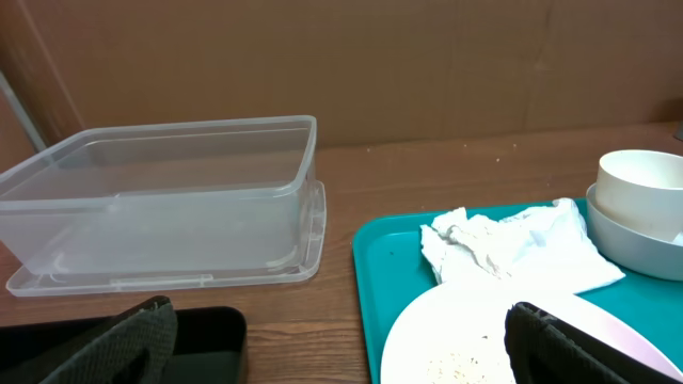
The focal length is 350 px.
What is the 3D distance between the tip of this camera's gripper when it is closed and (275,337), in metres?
0.21

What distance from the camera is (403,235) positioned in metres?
0.38

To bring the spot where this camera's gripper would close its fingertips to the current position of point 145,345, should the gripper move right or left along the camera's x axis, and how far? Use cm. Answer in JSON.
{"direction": "left", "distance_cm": 4.6}

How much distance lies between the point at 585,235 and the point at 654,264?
0.174 ft

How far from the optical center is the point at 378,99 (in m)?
0.58

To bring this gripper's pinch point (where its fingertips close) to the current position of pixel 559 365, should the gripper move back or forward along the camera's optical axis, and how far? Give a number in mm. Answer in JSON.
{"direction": "back", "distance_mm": 22}

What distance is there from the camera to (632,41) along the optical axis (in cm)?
54.0

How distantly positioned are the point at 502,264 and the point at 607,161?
0.14 m

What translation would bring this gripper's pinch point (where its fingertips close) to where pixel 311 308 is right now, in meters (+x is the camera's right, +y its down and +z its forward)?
(-0.028, 0.069, 0.211)

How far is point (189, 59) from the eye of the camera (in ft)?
1.77

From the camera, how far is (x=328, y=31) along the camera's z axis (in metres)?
0.52

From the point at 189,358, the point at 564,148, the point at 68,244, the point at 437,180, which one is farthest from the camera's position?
the point at 564,148

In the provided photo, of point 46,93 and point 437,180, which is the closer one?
point 437,180

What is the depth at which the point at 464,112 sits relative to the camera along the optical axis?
1.943ft

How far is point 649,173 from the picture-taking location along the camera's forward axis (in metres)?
0.32

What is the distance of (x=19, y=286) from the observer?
34.4cm

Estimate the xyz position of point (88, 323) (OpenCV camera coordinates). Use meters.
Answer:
(-0.194, 0.099, 0.260)

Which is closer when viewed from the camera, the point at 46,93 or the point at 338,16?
the point at 338,16

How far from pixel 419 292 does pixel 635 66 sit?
564 mm

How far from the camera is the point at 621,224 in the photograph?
30.1 centimetres

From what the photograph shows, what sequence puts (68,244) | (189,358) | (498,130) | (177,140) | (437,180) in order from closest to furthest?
(189,358)
(68,244)
(177,140)
(437,180)
(498,130)

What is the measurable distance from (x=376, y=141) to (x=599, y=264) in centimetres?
38.8

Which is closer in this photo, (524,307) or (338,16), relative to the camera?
(524,307)

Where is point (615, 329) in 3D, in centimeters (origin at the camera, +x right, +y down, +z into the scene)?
(19.2, 9.6, 24.2)

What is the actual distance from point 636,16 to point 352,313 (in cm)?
61.7

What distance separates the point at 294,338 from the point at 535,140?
20.39 inches

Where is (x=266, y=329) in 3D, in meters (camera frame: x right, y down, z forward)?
(-0.065, 0.114, 0.291)
